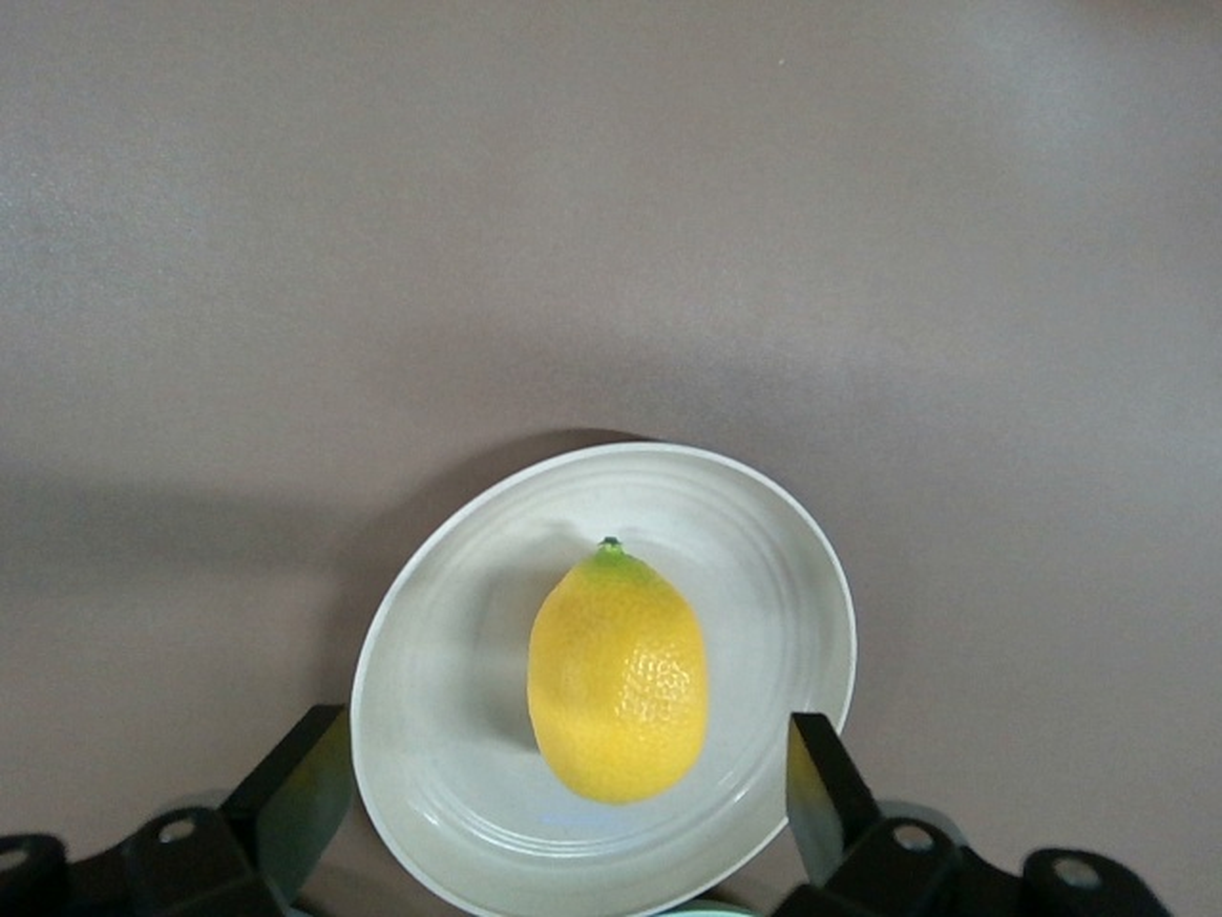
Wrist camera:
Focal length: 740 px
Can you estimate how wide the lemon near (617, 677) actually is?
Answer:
I'd put it at 2.3in.
